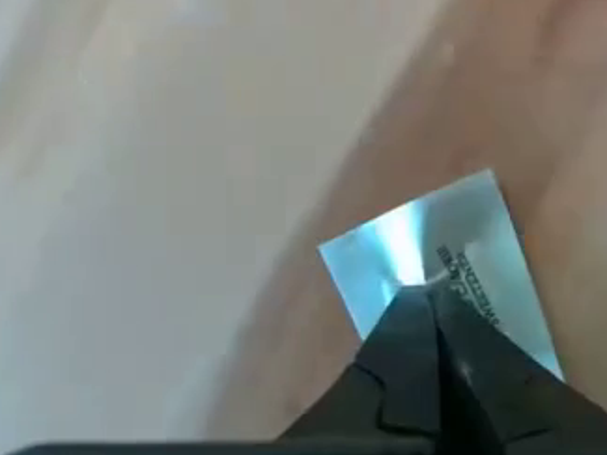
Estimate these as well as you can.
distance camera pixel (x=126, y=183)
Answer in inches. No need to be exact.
5

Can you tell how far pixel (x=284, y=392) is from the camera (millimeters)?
112

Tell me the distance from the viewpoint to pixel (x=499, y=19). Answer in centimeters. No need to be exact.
10

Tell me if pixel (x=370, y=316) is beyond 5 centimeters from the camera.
yes

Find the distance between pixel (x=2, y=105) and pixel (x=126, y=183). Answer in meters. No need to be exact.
0.03

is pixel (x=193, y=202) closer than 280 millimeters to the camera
yes

